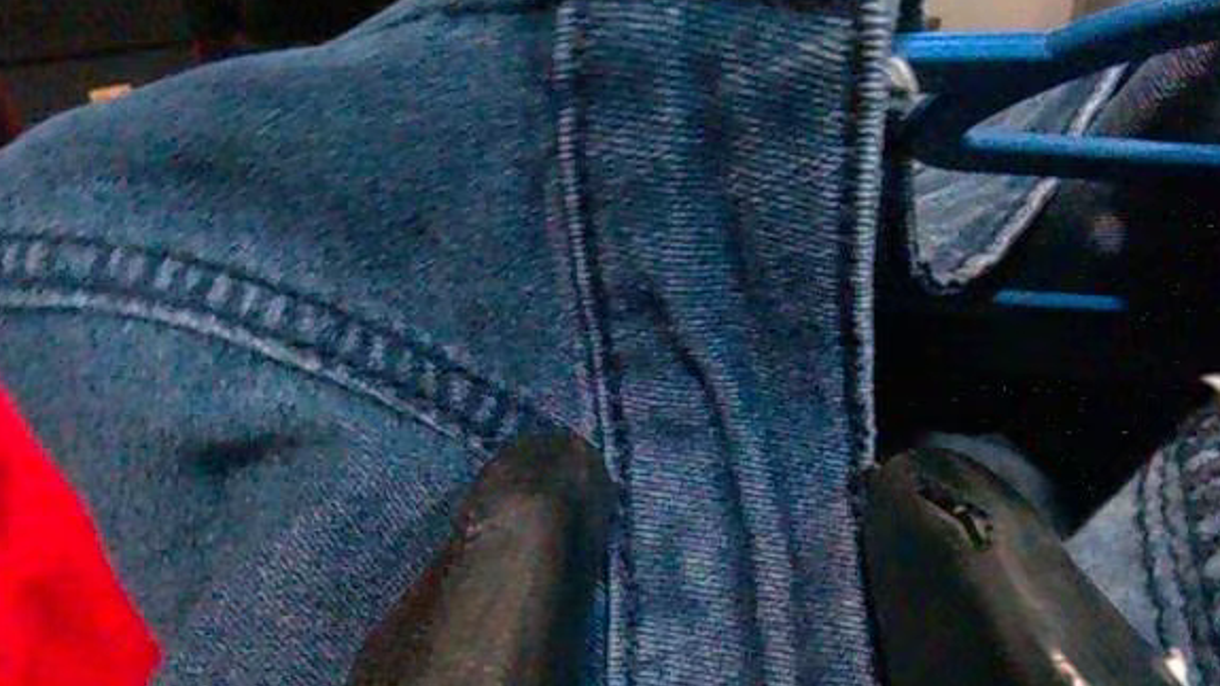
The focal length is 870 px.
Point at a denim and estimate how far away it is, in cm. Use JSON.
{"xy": [571, 192], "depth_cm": 10.1}
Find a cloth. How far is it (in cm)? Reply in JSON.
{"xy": [32, 648], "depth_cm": 24.2}
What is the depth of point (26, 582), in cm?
26.3
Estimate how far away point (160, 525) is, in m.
0.110
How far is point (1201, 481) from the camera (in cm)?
10.4
